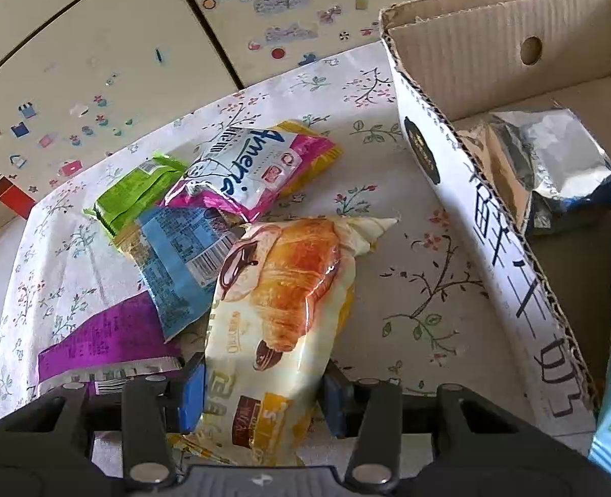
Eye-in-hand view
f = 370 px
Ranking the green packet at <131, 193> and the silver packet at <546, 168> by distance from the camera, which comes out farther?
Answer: The green packet
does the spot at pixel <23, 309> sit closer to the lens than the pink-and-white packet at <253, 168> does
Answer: No
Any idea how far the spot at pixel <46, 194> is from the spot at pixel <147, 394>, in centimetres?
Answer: Around 37.7cm
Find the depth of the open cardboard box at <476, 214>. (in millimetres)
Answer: Around 137mm
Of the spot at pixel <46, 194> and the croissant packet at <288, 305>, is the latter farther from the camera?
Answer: No
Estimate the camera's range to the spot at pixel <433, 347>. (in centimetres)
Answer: Around 15.6cm
